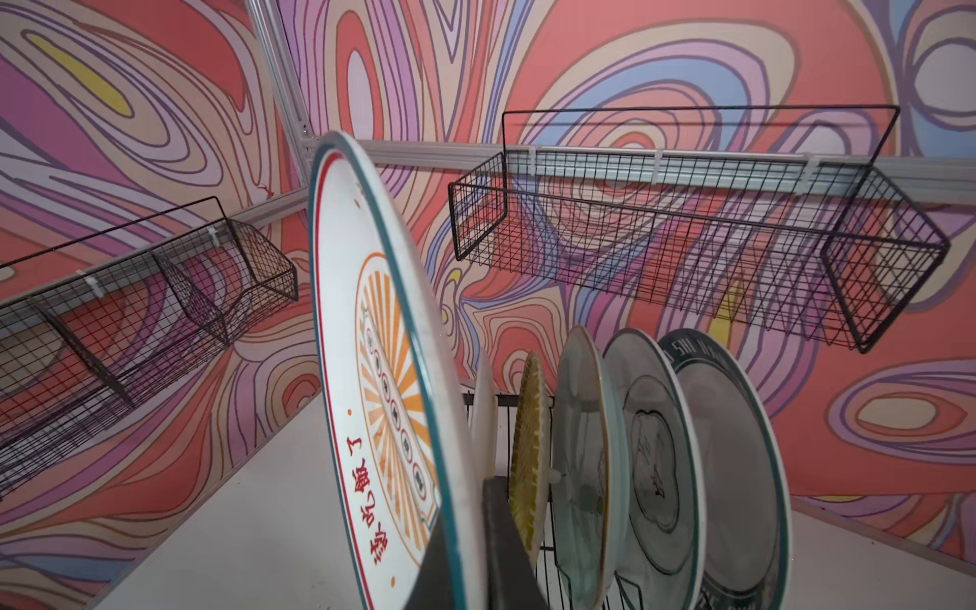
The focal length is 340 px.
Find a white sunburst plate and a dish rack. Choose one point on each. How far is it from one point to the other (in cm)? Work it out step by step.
White sunburst plate: at (398, 426), depth ≈ 15.7 cm
Dish rack: at (784, 242), depth ≈ 40.2 cm
Gap across the image ≈ 42.3 cm
Depth gap = 40.2 - 15.7 = 24.5 cm
Total distance = sqrt(gap across the image^2 + depth gap^2) = sqrt(42.3^2 + 24.5^2) = 48.9 cm
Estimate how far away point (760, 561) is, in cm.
19.2
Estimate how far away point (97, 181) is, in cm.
45.0
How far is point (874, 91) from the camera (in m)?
0.32
